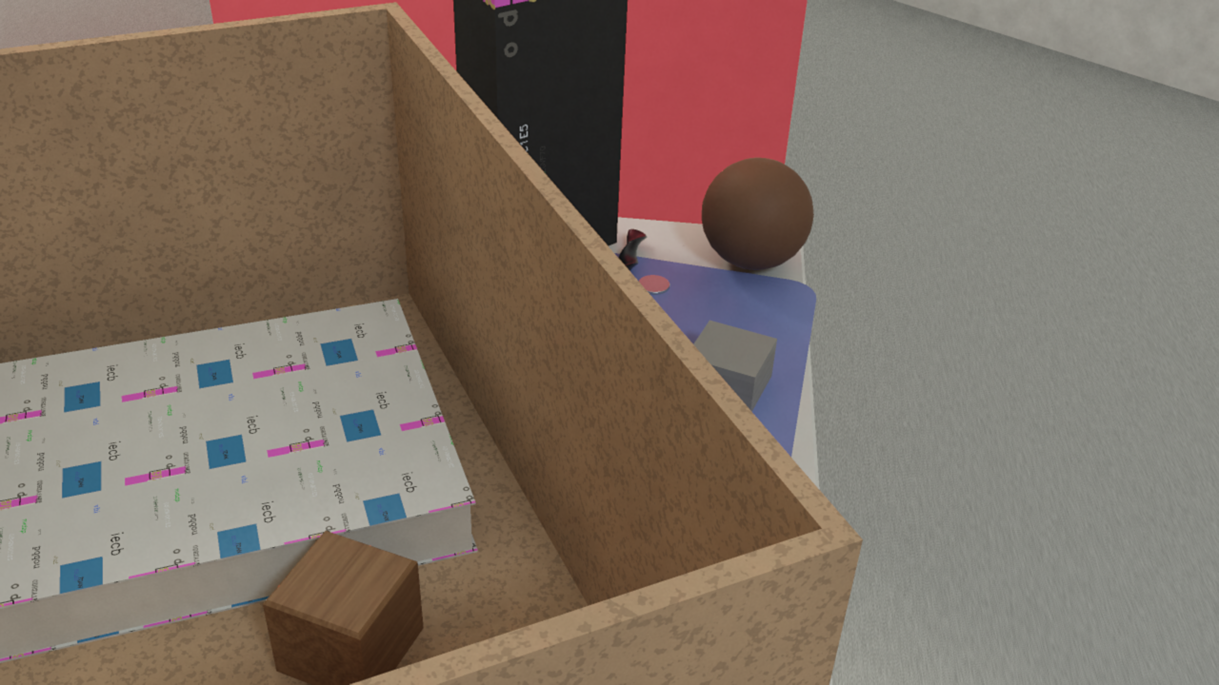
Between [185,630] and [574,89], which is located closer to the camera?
[185,630]

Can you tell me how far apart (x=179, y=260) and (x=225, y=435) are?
125mm

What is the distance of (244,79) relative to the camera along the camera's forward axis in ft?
1.82

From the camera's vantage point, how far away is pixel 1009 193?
7.290ft

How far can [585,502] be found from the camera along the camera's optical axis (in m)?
0.45

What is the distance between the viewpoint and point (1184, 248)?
207.4cm

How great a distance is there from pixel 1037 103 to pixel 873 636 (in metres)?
1.65

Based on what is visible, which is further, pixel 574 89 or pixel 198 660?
pixel 574 89

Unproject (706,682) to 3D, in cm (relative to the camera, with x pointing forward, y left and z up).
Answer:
(28.9, -2.4, -8.5)

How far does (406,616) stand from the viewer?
446 mm

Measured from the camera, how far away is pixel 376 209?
625mm

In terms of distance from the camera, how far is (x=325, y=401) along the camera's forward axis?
1.758 feet

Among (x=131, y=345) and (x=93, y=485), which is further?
(x=131, y=345)

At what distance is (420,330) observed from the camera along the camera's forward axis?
2.082 feet

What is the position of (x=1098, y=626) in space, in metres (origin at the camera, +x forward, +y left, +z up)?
(1.353, -0.572, -0.333)

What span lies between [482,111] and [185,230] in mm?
200

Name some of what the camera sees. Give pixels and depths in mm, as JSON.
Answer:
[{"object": "ball", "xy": [757, 213], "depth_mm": 658}, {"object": "coin", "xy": [654, 284], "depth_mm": 682}]

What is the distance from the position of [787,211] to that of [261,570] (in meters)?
0.35
